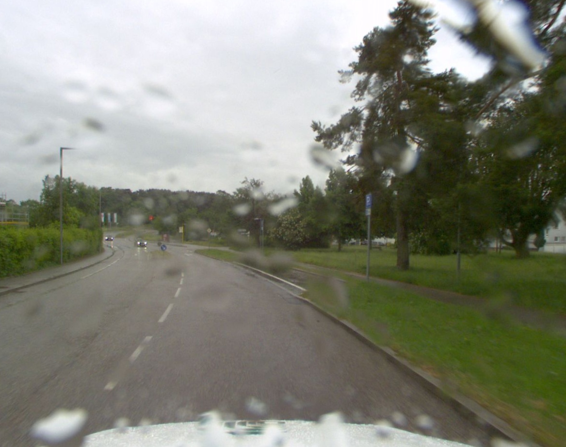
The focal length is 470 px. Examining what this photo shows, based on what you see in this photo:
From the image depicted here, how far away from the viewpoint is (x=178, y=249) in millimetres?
45826

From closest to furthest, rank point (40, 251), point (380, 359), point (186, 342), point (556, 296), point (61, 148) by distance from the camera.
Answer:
point (380, 359)
point (186, 342)
point (556, 296)
point (40, 251)
point (61, 148)

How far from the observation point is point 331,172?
52.3 meters

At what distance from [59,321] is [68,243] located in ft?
91.5

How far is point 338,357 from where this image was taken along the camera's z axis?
625cm

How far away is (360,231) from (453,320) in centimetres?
4208

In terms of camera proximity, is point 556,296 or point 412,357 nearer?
point 412,357

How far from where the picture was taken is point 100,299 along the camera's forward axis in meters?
13.5

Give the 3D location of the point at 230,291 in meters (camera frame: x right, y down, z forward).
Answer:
(-1.75, 2.18, 15.09)

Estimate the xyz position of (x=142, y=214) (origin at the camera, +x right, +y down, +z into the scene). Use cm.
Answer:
(-1392, -84, 4509)

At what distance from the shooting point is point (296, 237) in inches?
1957

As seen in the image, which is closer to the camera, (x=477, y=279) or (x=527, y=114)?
(x=527, y=114)

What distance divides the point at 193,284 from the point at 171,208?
29.1 m

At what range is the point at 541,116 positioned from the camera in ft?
33.3

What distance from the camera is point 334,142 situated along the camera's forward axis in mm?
23220

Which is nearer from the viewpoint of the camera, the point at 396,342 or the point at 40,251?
the point at 396,342

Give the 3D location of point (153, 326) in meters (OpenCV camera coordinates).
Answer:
(-2.45, 1.90, 8.56)

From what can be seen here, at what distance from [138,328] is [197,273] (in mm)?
15744

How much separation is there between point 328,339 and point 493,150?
23.1 ft

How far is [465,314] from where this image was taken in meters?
9.24

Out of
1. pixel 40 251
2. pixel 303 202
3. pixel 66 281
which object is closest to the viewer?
pixel 66 281

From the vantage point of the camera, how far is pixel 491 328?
7835mm

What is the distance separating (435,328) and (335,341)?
178 cm
